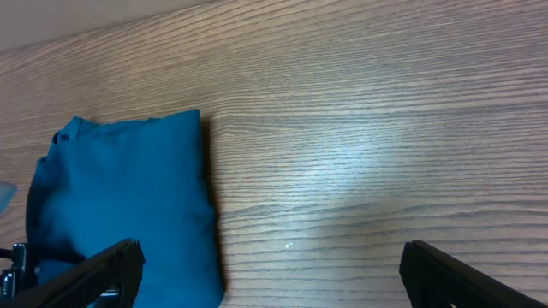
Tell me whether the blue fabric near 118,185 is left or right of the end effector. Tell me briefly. Left!
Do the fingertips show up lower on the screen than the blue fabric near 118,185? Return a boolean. True.
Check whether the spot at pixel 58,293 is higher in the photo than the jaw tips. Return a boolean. False.
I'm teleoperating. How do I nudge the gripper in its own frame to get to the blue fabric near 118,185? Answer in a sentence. Move 6.4 in to the left, 3.2 in down and 7.1 in forward.
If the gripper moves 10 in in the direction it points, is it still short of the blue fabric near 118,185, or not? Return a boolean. False
